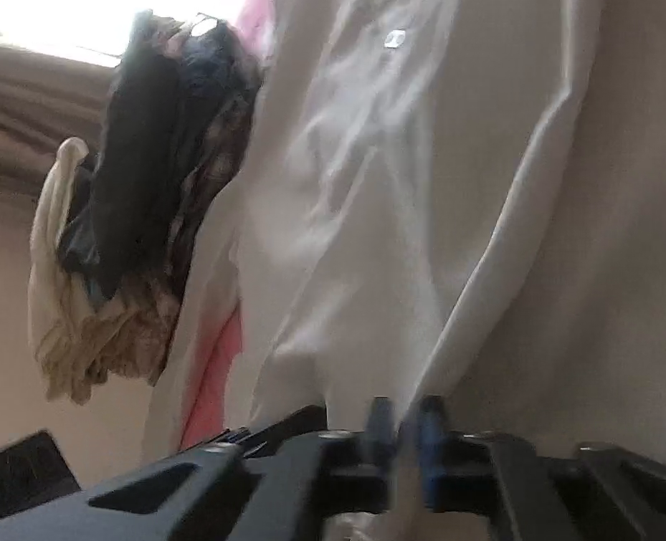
Distance of the point at (212, 318) relative to the point at (117, 12), in inches? No need to be exact.

113

Depth of the point at (18, 232) from the viewer, in inches? No need to be exact.

70

If I drew a straight line from the point at (162, 328) to the point at (182, 31), how long would it be, in inches? No need to be exact.

15

How far off is the point at (434, 446) from the point at (330, 72), in inches? No need to be exact.

10

How far off is the point at (434, 446) from whoever took this picture, in inches? No need to be exact.

4

Camera-wise, the point at (117, 12) or the point at (182, 31), which is closer?

point at (182, 31)

Is the distance from the camera to the point at (162, 328) smaller than the distance from the camera to the point at (212, 318)? Yes or no?

No.

The point at (330, 72) is how far from the camera, in inches? No need to be exact.

12

